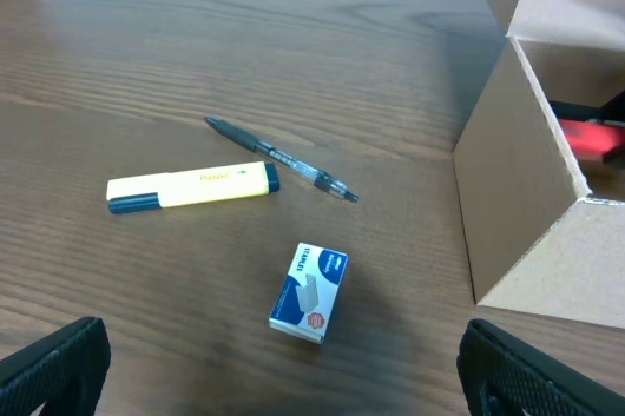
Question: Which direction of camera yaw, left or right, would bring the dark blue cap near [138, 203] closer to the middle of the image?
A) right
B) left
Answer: B

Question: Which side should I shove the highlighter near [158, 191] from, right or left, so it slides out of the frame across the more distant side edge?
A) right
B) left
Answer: B

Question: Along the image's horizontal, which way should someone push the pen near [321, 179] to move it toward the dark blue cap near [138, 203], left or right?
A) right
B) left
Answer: B

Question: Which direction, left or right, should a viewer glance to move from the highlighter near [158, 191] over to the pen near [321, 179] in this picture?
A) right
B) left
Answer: A

